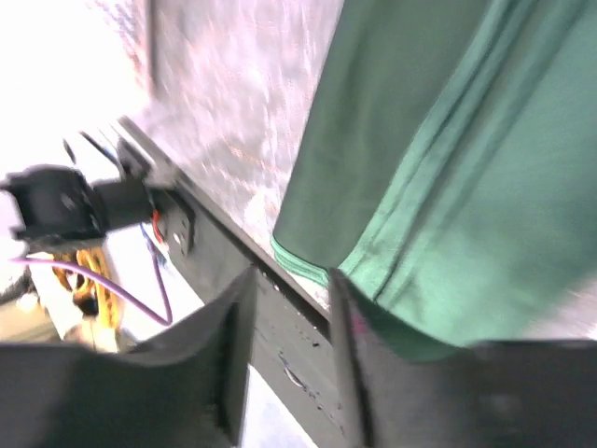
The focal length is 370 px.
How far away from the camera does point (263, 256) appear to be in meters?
0.314

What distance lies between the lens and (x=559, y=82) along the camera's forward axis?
0.433 ft

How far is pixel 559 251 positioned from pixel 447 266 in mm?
50

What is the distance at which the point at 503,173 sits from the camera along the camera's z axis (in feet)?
0.506

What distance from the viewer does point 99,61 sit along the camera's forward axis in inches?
12.82

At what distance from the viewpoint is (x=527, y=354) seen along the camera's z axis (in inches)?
1.31

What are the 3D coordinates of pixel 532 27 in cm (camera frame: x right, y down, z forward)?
(8.7, -7.3, 13.4)

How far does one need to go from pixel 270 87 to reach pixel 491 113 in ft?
0.483

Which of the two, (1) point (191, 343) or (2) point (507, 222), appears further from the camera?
(2) point (507, 222)

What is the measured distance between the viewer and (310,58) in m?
0.217

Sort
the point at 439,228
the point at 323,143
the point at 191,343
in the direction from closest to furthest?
the point at 191,343 → the point at 439,228 → the point at 323,143

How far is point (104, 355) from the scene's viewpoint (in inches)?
1.61

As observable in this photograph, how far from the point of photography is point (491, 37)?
0.475 feet

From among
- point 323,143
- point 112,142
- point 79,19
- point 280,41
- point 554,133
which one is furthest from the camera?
point 112,142

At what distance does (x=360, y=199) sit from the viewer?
0.210 metres

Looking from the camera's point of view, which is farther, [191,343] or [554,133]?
[554,133]

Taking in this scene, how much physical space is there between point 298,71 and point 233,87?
7.4 cm

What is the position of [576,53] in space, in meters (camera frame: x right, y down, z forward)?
(0.097, -0.060, 0.126)

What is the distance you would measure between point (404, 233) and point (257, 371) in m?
0.241

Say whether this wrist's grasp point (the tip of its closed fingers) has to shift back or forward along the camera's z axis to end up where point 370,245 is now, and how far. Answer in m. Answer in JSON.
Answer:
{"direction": "forward", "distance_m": 0.070}

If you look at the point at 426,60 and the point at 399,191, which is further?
the point at 399,191

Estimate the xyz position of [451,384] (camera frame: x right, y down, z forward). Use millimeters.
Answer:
(19, 19, 44)

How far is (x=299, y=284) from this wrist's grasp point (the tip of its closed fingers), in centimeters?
13.7

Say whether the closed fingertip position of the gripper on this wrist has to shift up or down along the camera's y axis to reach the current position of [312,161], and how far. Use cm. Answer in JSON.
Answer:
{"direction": "up", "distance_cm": 5.8}

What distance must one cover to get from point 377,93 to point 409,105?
0.020 m

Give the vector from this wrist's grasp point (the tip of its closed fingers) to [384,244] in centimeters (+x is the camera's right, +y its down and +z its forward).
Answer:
(5.3, -1.0, 6.2)

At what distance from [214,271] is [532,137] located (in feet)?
1.019
